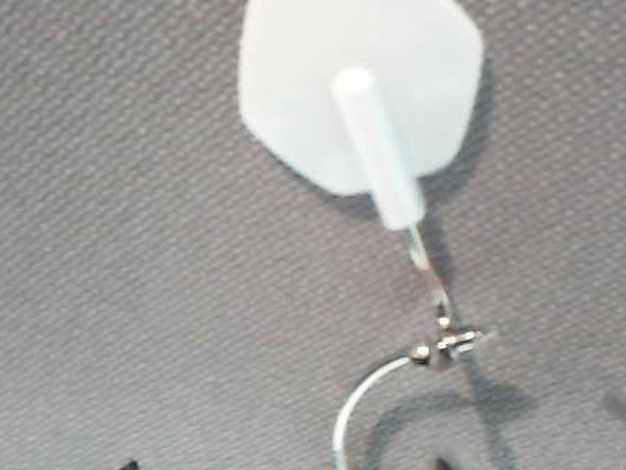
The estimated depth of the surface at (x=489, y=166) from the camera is 8.4 cm.
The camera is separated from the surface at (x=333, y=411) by 10.9 cm.
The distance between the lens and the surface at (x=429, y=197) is 8.8 cm.
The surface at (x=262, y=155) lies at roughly 8.9 cm from the camera.
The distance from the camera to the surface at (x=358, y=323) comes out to 10.0 cm.
